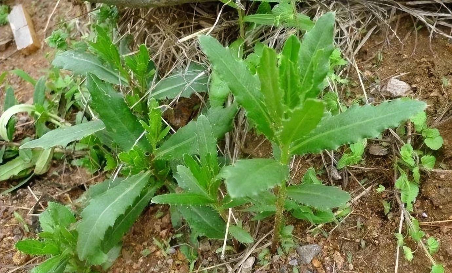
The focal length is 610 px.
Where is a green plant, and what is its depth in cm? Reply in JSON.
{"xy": [115, 138], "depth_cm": 53.2}
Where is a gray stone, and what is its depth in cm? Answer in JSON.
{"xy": [397, 88], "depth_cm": 52.8}
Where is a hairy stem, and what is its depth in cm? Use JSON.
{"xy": [279, 203], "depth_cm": 44.8}
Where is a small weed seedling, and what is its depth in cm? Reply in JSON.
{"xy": [295, 117], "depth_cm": 38.0}
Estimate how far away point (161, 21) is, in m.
0.600
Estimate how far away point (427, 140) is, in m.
0.500
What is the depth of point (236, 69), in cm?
41.7
